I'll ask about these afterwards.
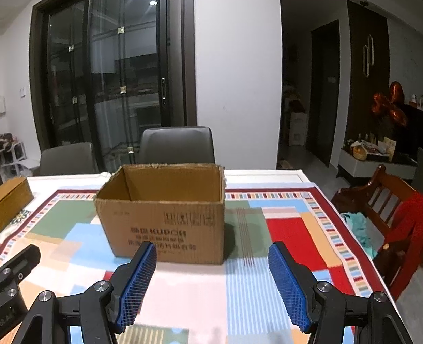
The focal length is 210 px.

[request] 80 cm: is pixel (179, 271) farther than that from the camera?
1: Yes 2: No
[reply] 2
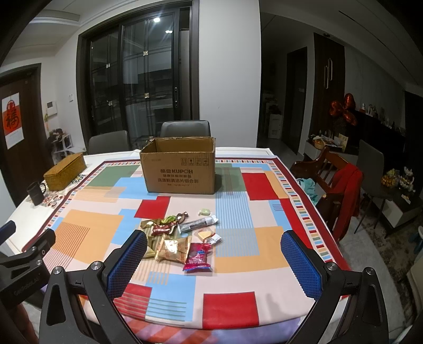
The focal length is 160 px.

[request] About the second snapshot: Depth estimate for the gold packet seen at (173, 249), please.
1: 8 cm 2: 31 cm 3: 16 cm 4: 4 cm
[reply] 2
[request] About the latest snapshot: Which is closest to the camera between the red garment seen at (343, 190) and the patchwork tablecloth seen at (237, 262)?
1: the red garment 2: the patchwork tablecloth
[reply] 2
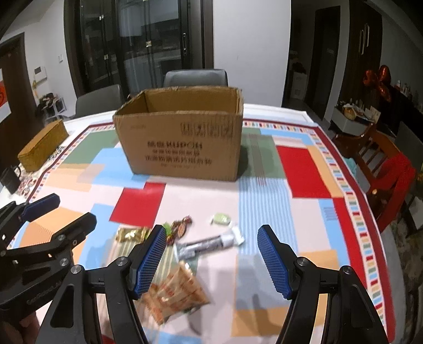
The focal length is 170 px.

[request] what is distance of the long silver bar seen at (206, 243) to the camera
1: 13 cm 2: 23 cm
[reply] 2
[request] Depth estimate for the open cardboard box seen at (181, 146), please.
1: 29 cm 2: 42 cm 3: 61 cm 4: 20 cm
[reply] 1
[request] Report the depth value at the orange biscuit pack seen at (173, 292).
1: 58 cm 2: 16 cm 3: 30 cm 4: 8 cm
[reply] 2
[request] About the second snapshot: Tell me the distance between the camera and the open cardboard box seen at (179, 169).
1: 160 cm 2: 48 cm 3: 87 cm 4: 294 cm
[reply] 2
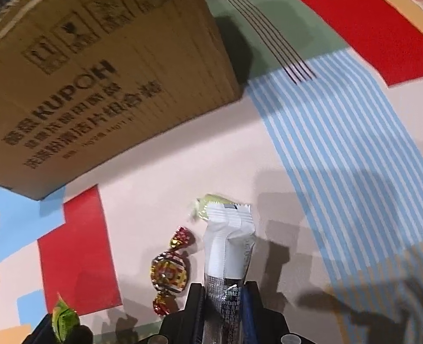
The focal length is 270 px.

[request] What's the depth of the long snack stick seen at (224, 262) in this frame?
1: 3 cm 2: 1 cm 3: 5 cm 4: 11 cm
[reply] 4
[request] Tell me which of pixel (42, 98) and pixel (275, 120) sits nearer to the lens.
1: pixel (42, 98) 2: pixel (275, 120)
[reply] 1
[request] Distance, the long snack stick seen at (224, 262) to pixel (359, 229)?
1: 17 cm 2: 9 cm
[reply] 2
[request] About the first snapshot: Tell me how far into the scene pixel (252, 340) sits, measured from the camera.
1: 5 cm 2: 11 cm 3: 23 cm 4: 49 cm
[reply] 3
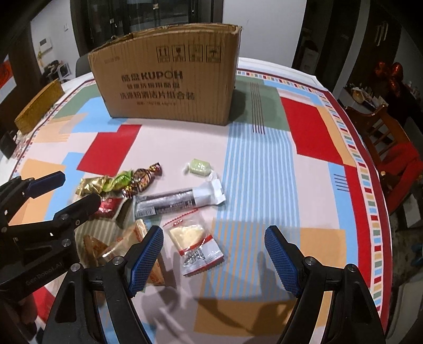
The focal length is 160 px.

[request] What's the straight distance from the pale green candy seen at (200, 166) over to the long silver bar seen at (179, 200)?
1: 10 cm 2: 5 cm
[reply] 2
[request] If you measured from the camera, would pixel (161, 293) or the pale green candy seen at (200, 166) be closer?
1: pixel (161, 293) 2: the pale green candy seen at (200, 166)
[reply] 1
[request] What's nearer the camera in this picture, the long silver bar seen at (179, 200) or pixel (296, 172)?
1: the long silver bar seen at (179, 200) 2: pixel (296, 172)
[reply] 1
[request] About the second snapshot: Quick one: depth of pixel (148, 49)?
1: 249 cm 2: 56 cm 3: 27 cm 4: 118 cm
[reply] 4
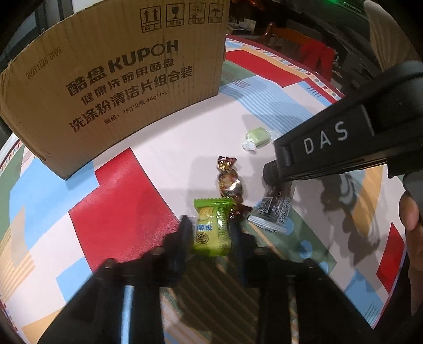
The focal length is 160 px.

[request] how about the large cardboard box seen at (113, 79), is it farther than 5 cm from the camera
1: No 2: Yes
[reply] 2
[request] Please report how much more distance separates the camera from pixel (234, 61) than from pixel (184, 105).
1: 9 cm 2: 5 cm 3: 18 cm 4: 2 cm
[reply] 1
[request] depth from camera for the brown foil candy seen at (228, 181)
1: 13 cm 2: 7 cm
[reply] 1
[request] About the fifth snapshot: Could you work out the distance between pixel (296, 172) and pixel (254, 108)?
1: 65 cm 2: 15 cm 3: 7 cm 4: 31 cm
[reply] 2
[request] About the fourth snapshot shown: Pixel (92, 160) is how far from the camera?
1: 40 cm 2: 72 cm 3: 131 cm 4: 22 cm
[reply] 4
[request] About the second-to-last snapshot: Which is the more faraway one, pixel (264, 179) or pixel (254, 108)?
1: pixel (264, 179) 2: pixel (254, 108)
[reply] 2
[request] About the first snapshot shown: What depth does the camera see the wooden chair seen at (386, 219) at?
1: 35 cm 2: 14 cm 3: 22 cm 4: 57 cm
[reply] 4
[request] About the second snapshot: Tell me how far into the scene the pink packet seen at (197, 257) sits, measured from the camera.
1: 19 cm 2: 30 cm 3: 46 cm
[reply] 2
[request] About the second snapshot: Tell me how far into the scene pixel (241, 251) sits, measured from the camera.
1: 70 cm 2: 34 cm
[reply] 2
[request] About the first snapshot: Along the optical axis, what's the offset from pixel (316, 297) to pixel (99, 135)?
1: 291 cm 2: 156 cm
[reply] 2
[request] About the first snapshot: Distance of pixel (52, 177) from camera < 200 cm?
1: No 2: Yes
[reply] 2
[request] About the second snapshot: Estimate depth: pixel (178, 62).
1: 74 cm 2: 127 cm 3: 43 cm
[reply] 2
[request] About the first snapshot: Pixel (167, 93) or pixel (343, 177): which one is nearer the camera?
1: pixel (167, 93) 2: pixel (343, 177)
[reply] 1
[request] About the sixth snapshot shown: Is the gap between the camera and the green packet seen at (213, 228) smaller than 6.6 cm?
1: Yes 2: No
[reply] 2
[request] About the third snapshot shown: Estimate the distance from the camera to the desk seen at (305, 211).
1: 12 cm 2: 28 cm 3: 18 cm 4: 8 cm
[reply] 2
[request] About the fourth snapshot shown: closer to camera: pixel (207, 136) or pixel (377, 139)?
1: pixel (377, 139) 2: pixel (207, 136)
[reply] 1
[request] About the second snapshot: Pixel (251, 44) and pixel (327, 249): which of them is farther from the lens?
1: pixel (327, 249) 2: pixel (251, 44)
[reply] 2
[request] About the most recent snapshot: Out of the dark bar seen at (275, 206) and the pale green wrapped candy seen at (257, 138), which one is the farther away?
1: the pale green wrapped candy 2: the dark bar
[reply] 1
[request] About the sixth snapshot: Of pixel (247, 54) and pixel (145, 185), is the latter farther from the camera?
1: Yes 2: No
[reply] 2
